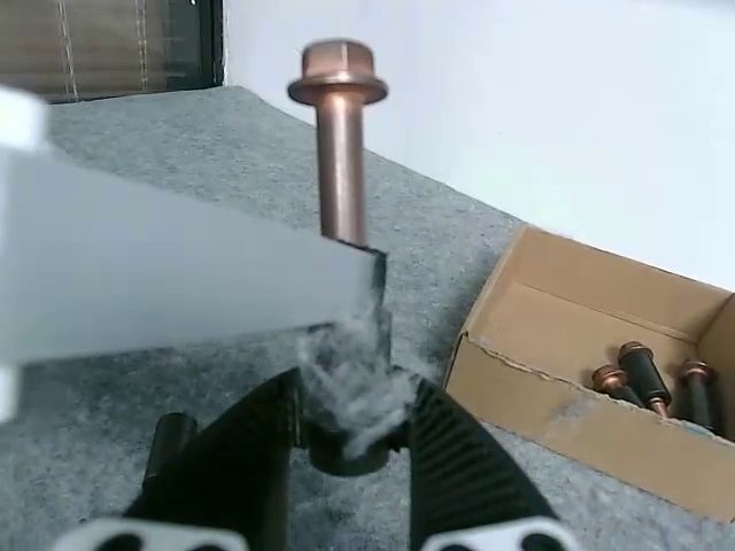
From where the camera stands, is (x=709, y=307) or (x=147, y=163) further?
(x=147, y=163)

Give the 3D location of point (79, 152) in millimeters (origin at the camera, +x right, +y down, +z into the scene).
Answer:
(-315, -130, 544)

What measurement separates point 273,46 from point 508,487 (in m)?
0.660

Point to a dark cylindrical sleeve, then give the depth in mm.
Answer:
(345,454), 110 mm

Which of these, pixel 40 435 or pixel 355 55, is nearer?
pixel 355 55

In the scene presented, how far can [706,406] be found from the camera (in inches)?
11.62

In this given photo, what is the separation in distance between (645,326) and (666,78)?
0.190 m

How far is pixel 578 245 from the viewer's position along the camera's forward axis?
14.52 inches

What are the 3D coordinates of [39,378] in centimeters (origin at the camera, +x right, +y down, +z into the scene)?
(-17.7, 5.3, 27.0)

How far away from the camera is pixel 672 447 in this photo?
0.240m

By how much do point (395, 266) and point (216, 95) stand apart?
49.8cm

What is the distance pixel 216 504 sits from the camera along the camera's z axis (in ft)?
0.260

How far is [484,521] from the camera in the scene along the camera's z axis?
0.079 metres

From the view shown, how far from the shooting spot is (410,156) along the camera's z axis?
56.3 centimetres

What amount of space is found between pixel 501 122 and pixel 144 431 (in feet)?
1.295

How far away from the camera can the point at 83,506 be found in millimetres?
213

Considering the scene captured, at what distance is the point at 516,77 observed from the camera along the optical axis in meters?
0.466

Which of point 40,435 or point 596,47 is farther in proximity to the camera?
point 596,47
